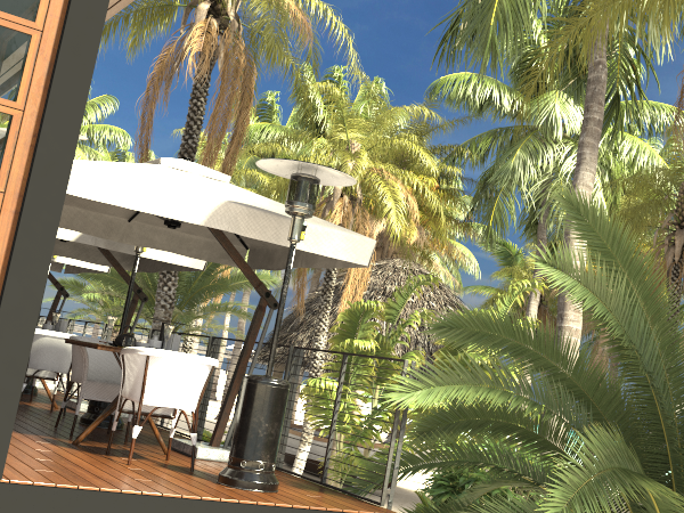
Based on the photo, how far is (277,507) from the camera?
20.1 feet

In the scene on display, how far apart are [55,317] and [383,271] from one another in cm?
1696

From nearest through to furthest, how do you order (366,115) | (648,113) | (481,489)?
(481,489), (648,113), (366,115)

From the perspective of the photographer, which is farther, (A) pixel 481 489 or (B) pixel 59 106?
(A) pixel 481 489

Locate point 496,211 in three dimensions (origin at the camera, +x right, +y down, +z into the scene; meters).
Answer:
(4.84, -1.41, 31.33)

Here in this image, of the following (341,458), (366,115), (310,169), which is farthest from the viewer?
(366,115)

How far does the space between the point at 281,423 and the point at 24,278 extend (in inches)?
80.2

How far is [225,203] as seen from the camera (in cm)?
717

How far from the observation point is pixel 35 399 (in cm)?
1182

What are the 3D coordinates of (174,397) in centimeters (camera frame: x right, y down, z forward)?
(-113, 96, 706)

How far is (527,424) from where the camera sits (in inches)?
330

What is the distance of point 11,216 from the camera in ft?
18.0

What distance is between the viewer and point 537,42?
31.3m

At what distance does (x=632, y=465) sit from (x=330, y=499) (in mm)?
1978

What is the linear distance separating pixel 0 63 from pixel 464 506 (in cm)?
479

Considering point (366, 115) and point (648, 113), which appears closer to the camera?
point (648, 113)

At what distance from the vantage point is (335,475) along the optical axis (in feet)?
53.3

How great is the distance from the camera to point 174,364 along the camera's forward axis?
6998 mm

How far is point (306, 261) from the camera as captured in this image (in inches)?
344

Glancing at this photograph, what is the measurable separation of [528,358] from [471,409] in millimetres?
943

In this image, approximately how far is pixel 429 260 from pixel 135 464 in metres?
30.3

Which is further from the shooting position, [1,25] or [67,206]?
[67,206]

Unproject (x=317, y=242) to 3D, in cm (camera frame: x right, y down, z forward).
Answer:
(-18, -11, 751)
